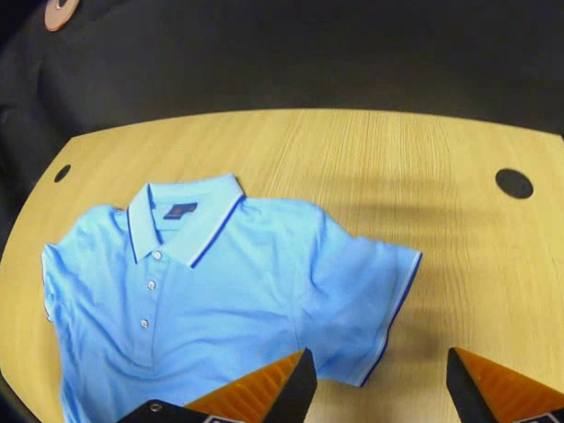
> Is pixel column 539, row 97 nearer than 60 centimetres to the camera or not? Reply YES or NO.
YES
> Estimate the distance between the camera and pixel column 459, row 314. Measure in cm.
19.8 centimetres
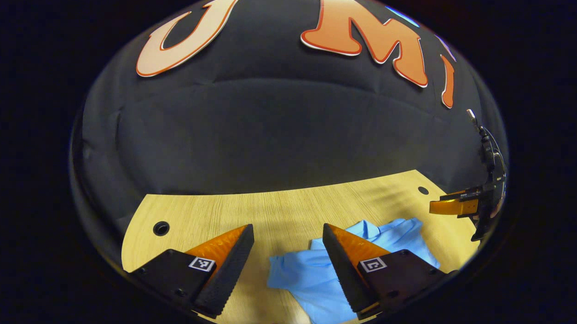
> Is pixel column 194, row 245 nearer than 10 centimetres to the camera or not? Reply YES or NO.
NO
> Estimate the distance between the camera and pixel column 266, row 128. Measure in cm.
27.2 centimetres
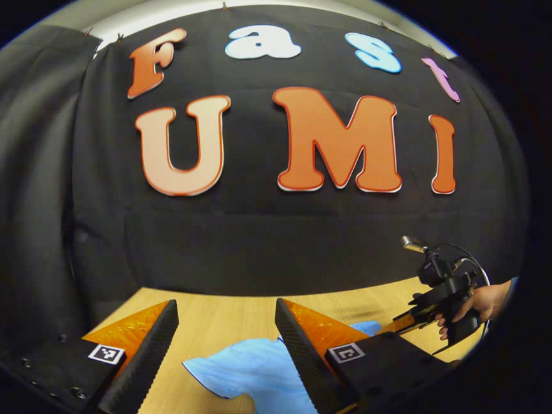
> Is pixel column 198, row 292 nearer than 40 centimetres to the camera or not? Reply YES or NO.
NO
> Estimate the distance between the camera and pixel column 100, row 127. Measure in cm.
49.5 centimetres
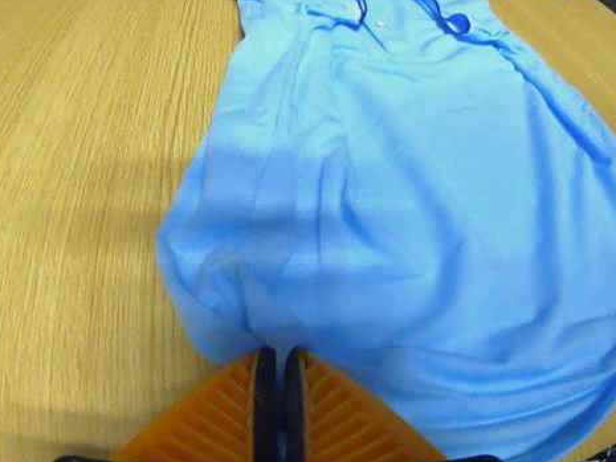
> Is pixel column 217, row 445 nearer than 5 centimetres to the camera or not? Reply YES or NO.
NO
> Estimate the distance between the camera and pixel column 394, row 264. Measure in cm.
20.3 centimetres
